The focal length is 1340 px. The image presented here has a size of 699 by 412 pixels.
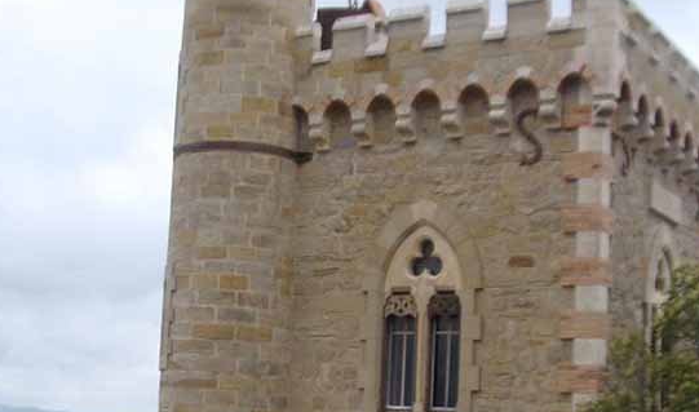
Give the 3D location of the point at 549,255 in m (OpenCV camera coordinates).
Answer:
(2.27, 0.56, 15.23)

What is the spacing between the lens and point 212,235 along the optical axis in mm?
16792

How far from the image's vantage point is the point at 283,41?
1736cm

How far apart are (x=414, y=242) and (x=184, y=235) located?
2.96m

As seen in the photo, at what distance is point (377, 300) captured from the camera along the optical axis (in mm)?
16340

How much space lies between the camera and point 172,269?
17.1m

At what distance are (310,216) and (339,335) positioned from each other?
160cm

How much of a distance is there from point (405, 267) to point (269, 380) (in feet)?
7.26

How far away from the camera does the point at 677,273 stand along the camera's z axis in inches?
619

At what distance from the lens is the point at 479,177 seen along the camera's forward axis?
15920 mm

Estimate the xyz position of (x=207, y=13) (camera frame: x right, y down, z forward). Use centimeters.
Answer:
(-185, -250, 1746)

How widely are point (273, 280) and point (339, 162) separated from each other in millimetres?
1730

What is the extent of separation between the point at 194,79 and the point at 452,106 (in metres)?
3.54

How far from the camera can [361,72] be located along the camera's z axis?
16.9 metres

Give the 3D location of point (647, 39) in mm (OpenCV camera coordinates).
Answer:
(3657, -2041, 16515)

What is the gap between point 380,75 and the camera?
16.7 m

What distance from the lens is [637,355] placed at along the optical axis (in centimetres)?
1465

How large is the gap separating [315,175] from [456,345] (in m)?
2.98
